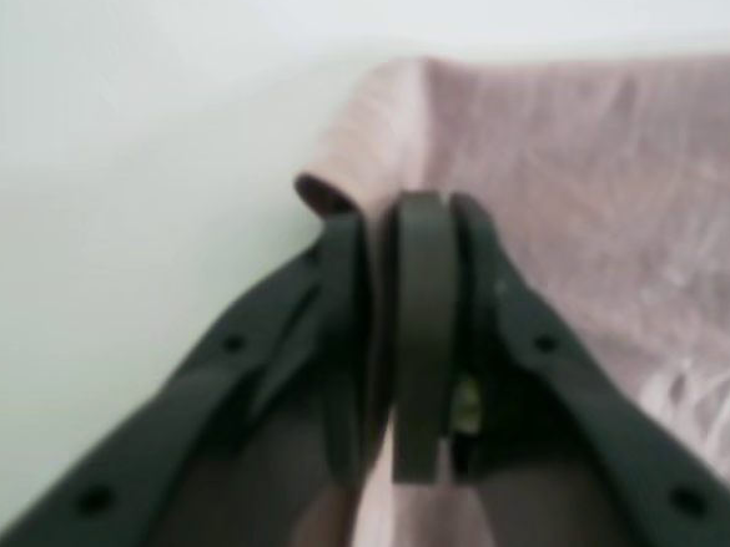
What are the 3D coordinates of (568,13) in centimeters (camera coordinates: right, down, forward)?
(3.9, -4.9, 12.6)

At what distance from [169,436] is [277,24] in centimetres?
7.8

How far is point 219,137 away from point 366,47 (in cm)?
3.1

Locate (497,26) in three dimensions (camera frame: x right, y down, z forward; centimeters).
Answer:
(2.5, -4.6, 12.5)

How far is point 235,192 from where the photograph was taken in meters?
0.123

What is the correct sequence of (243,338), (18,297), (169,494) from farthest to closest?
1. (18,297)
2. (243,338)
3. (169,494)

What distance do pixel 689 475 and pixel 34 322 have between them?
0.354 ft

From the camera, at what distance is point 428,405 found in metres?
0.097

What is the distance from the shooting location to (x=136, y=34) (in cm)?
11.6

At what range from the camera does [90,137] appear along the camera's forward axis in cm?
11.8

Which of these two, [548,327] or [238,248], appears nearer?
[548,327]

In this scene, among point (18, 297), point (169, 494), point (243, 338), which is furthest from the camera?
point (18, 297)

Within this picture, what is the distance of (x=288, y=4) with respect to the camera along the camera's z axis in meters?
0.119

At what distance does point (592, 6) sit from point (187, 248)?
8.8 centimetres

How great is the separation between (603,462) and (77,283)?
0.095 m

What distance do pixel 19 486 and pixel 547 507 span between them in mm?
99

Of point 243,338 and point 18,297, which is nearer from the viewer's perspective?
point 243,338

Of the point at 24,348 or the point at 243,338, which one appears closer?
the point at 243,338

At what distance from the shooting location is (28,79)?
0.116 meters

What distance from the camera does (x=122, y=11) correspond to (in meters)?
0.116

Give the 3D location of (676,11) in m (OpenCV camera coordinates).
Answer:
(0.061, -0.051, 0.128)

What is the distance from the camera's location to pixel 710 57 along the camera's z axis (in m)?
0.130

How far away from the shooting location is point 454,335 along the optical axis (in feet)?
0.314
